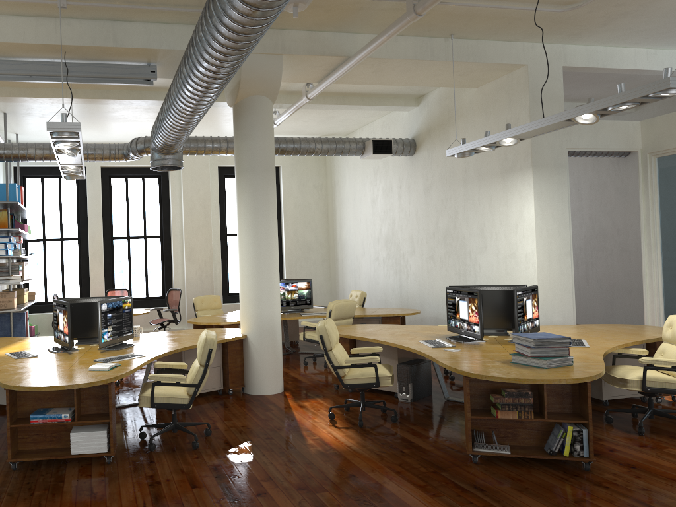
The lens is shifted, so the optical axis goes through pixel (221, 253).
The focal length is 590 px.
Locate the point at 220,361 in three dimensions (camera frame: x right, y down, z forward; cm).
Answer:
(-1, 135, 730)

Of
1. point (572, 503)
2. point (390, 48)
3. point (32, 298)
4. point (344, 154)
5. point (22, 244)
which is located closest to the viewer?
point (572, 503)

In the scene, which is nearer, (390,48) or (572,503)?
(572,503)

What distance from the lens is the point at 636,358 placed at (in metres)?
5.69

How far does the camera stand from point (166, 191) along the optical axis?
45.5 feet

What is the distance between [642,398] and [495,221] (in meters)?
3.07

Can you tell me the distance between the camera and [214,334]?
17.8 feet

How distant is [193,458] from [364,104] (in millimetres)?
7308

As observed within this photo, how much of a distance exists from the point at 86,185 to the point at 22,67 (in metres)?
6.50

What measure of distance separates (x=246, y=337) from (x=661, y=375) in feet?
13.7

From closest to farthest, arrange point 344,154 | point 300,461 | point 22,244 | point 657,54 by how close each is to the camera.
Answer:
point 300,461, point 657,54, point 344,154, point 22,244

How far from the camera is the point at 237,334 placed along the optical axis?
24.2 feet

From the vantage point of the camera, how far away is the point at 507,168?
324 inches

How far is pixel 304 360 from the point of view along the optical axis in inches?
357

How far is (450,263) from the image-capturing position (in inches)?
379

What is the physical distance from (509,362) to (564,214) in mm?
3965

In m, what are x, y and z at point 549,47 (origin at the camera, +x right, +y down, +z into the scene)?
(4.42, -2.76, 7.87)

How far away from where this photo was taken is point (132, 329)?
6.95 m

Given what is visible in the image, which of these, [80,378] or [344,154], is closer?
[80,378]

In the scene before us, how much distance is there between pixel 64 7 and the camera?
19.9 ft

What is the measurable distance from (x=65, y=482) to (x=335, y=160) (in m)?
11.0

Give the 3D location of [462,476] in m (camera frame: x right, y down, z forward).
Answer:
(1.80, 1.66, 4.37)

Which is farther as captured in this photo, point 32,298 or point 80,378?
point 32,298
